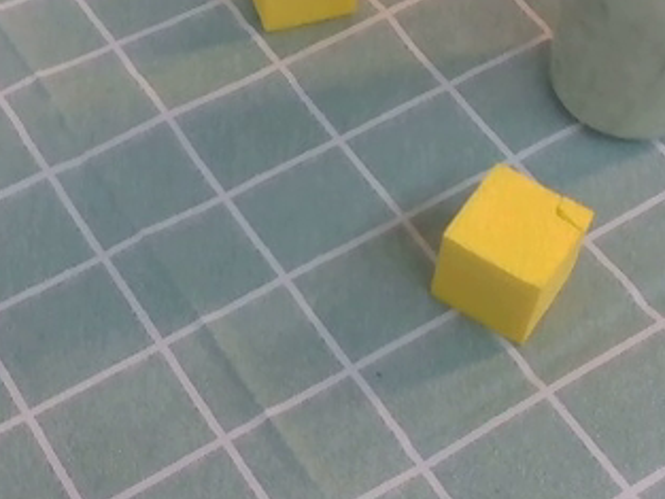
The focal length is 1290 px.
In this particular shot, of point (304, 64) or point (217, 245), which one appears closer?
point (217, 245)

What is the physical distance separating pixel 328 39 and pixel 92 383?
0.17 metres

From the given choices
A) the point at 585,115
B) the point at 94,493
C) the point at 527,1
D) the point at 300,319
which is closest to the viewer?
the point at 94,493

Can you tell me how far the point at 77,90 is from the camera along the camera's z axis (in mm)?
470

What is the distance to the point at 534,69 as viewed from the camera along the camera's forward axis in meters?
0.48

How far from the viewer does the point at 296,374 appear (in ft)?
1.35

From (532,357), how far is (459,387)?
2.6cm

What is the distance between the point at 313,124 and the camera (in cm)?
46.7

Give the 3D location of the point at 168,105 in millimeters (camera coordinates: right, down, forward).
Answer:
(-59, -52, 468)

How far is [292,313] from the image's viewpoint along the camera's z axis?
1.387ft

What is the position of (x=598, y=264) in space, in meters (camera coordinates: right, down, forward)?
(0.089, 0.005, 0.439)

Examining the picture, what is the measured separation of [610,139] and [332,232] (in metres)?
0.11

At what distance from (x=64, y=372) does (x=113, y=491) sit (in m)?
0.04

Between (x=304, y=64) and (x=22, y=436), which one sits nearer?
(x=22, y=436)

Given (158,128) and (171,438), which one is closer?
(171,438)

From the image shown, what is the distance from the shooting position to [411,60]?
485 mm

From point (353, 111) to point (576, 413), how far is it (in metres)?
0.14

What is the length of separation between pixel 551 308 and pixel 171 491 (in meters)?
0.14

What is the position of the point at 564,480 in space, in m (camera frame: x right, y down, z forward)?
(0.070, 0.070, 0.394)

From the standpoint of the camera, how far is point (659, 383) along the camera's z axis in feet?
1.36

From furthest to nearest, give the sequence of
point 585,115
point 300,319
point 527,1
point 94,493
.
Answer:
point 527,1 > point 585,115 > point 300,319 > point 94,493

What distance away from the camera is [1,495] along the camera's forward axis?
15.09 inches

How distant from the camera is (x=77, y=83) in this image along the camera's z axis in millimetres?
471
